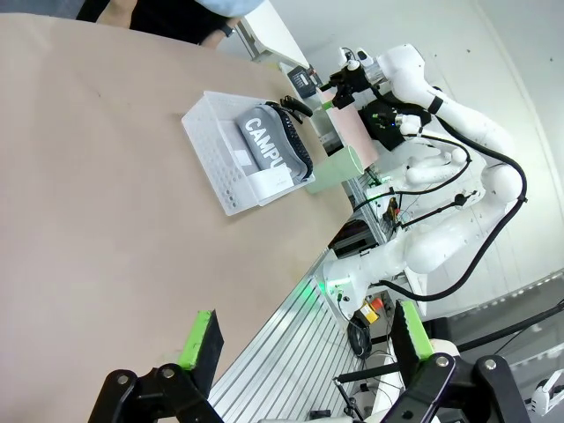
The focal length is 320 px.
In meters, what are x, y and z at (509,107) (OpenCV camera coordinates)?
(2.060, -0.988, 2.249)

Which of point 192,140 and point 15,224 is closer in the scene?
point 15,224

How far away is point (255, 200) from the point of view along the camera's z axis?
1.645 feet

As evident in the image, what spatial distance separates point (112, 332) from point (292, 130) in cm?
52.8

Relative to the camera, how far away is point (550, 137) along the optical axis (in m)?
2.139

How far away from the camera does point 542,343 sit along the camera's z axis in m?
1.735

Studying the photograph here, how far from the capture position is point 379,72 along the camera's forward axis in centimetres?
85.6

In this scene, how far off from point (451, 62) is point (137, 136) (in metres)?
2.892

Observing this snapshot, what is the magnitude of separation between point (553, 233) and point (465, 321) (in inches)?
51.95

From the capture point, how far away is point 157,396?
0.305 ft

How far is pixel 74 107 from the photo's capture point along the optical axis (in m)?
0.348

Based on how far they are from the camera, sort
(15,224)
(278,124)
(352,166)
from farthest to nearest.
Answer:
(352,166) → (278,124) → (15,224)

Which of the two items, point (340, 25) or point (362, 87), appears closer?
point (362, 87)

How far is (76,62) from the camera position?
0.366 metres

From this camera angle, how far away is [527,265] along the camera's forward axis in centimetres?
257.6

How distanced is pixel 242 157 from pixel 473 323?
10.475ft

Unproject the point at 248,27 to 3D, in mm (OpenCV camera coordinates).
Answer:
(-130, -742, 1104)

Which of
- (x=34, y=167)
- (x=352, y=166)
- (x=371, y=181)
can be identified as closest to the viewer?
(x=34, y=167)

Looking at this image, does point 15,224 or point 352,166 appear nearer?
point 15,224

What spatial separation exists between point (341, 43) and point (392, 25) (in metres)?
0.527

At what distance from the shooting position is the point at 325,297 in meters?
1.001

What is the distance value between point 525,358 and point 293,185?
8.007 feet

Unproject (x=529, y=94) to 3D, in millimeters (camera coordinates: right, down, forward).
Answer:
(2233, -1098, 2112)
